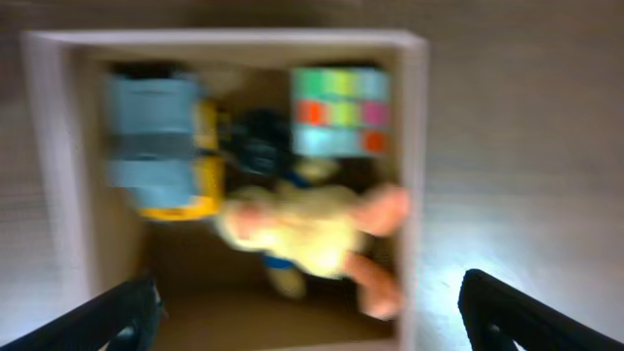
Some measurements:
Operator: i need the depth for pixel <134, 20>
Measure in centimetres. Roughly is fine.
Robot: 24 cm.
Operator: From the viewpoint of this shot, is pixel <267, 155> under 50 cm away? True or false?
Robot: True.
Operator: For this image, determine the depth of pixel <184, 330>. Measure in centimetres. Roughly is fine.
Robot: 22 cm.
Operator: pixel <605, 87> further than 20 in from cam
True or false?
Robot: False.
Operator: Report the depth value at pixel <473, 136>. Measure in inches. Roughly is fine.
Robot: 11 in.
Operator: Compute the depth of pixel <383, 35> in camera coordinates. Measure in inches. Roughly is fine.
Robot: 7 in.
